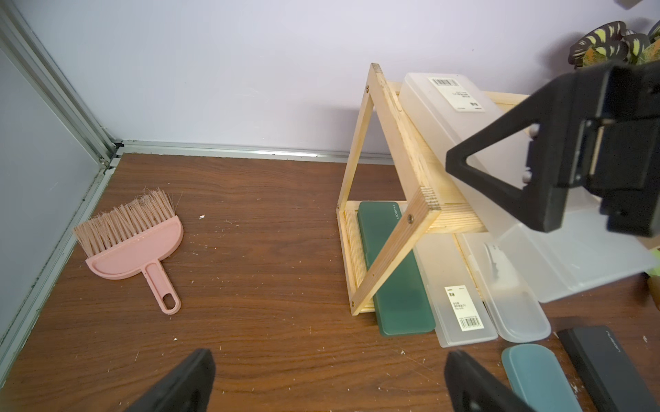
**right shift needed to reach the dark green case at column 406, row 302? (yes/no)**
yes

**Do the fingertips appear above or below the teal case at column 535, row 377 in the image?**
above

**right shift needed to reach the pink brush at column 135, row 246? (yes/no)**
no

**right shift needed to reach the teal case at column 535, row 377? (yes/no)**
yes

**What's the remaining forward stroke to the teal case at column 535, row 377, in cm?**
12 cm

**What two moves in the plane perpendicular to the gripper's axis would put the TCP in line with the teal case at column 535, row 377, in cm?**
right: 28 cm, then down: 23 cm

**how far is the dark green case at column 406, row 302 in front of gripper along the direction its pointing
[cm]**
16 cm

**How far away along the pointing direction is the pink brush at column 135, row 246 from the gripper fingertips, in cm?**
22 cm

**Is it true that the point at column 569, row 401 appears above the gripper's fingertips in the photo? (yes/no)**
no

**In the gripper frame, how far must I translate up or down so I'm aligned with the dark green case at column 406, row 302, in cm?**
down: 14 cm

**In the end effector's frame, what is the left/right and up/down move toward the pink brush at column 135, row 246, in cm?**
left: 28 cm, then down: 10 cm

